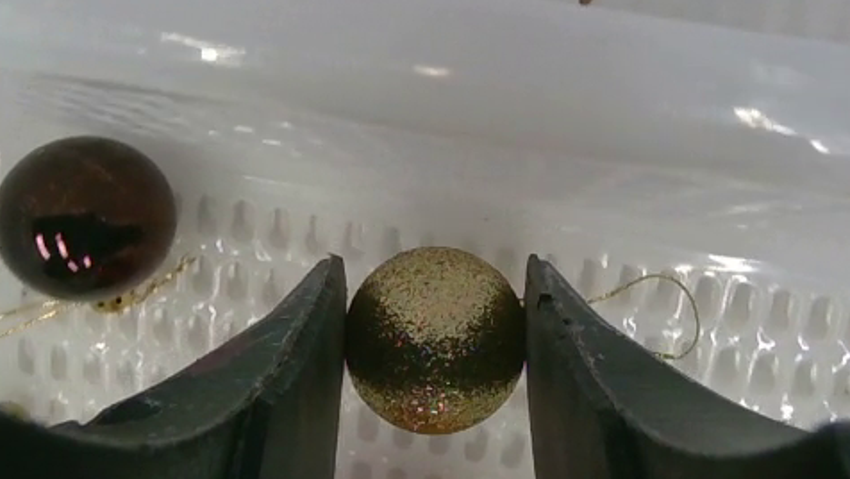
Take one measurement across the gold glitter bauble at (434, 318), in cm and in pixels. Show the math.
Real size ≈ 3.4 cm
Edge pixels: (434, 247), (434, 433)
Apparent size = 433 − 247 = 186 px
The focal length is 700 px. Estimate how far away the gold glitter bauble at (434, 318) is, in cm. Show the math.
Depth = focal length × real size / apparent size = 700 × 3.4 / 186 = 12.8 cm
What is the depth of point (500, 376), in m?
0.128
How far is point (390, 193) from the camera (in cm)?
17.3
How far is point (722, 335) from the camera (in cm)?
17.0
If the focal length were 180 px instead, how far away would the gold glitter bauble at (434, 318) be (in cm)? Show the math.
Depth = focal length × real size / apparent size = 180 × 3.4 / 186 = 3.3 cm
